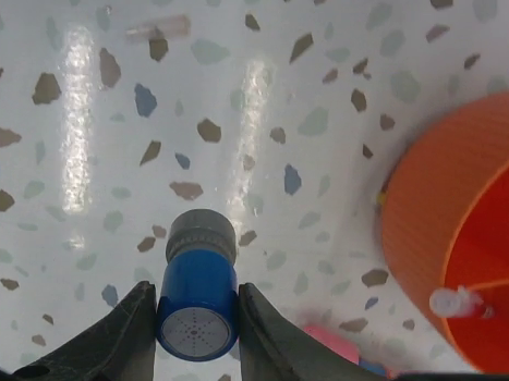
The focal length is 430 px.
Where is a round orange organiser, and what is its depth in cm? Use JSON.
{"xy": [462, 203], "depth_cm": 18.6}
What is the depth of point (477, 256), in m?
0.218
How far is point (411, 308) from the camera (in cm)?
31.3
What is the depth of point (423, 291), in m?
0.217
